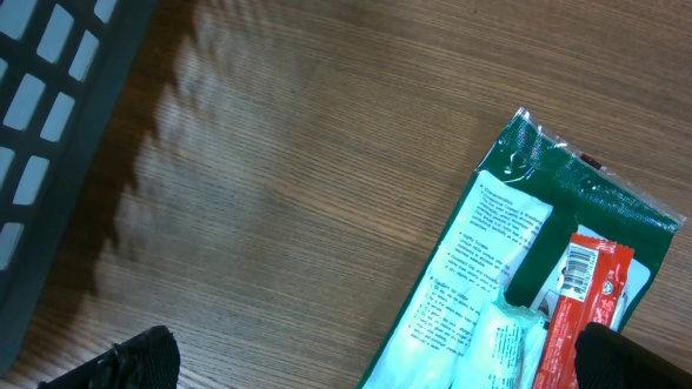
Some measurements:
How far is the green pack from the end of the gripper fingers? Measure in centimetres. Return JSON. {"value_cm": 19.5}
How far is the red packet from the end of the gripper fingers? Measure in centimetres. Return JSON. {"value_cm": 18.0}
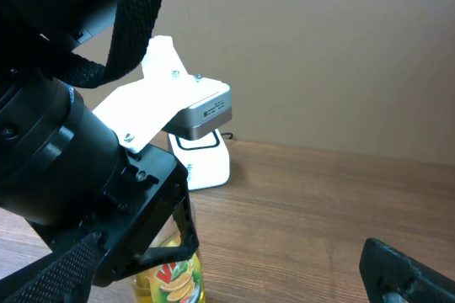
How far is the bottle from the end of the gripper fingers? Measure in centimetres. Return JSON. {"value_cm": 13.6}
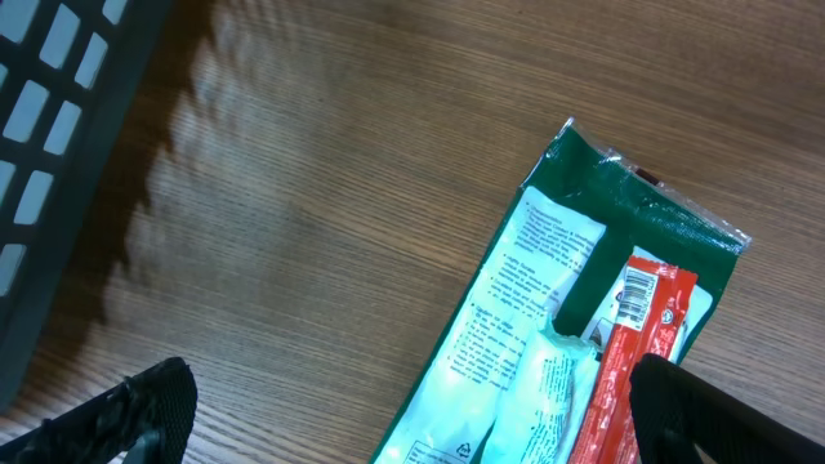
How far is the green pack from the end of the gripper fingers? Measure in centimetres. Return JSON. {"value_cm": 19.5}
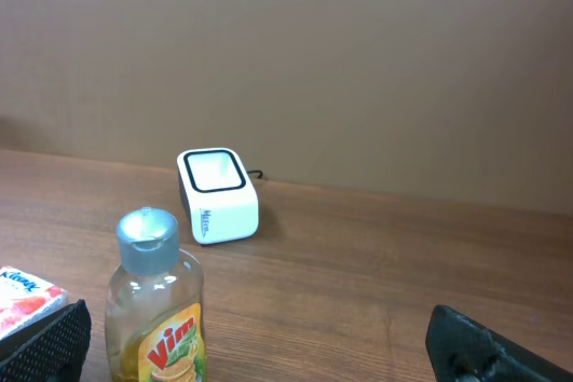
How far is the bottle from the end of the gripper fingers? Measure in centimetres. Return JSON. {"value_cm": 11.4}
